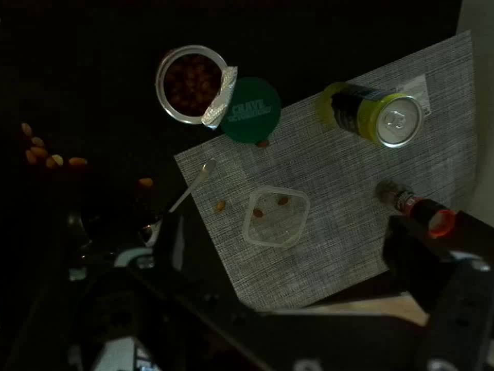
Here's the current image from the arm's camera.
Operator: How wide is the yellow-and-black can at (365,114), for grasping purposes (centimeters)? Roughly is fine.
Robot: 6 cm, roughly.
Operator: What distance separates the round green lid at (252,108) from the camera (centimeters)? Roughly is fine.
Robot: Looks like 49 cm.
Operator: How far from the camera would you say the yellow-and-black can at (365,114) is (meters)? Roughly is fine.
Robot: 0.40 m.
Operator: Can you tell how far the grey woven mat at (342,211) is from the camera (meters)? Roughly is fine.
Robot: It's about 0.58 m away.
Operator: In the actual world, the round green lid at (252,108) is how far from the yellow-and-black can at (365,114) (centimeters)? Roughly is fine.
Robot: The distance is about 14 cm.
